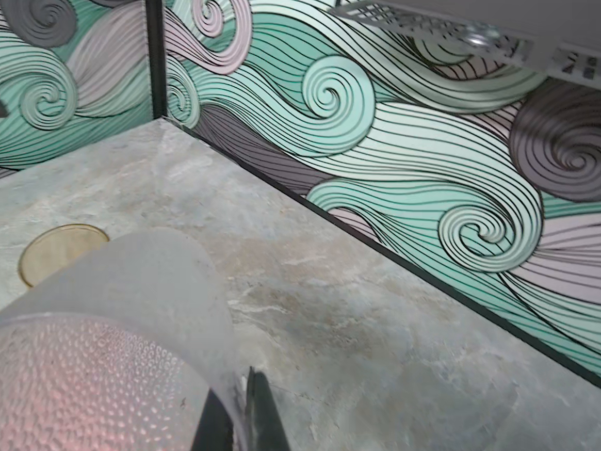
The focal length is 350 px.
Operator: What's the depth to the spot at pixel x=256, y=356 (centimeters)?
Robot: About 44.5 centimeters from the camera.
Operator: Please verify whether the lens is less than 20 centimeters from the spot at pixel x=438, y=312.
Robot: no
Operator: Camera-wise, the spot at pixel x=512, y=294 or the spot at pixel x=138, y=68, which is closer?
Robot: The spot at pixel x=512, y=294 is in front.
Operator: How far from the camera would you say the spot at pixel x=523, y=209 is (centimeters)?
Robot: Somewhere near 53.4 centimeters.
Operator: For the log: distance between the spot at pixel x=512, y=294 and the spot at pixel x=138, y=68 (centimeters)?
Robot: Somewhere around 82.8 centimeters.
